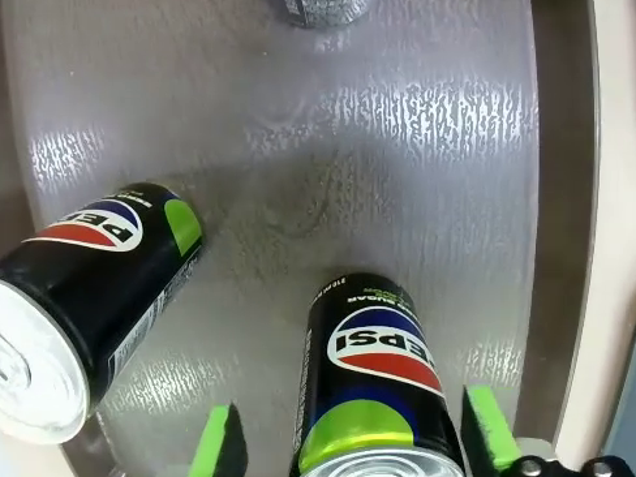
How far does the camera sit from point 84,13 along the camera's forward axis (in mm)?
181

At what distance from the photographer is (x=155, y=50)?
0.614 ft

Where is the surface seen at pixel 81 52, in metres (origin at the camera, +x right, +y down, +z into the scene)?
(-0.107, -0.088, 0.187)

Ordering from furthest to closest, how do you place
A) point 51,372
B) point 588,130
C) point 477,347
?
1. point 477,347
2. point 588,130
3. point 51,372

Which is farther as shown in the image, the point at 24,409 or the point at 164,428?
the point at 164,428

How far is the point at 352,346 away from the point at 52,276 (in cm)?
9.5

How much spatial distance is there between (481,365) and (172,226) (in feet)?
0.558

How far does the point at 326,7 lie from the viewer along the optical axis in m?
0.135

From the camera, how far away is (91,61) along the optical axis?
0.618ft

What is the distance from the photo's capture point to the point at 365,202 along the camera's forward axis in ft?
0.680

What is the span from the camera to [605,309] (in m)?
0.225

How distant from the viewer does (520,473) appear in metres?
0.088

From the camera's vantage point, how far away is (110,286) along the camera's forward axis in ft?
0.411

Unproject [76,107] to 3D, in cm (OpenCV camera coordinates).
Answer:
(-11.2, -6.3, 19.5)

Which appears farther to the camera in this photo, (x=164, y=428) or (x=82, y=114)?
(x=164, y=428)

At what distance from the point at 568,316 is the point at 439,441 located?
0.129m

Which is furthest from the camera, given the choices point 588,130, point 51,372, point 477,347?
point 477,347

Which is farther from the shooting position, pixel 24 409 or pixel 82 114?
pixel 82 114

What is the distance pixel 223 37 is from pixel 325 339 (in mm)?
131

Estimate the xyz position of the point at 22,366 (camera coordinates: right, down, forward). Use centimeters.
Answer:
(-7.6, 3.1, 10.1)

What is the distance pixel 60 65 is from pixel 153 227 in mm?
102

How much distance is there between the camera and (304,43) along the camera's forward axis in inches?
7.32

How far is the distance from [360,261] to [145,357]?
0.127 metres
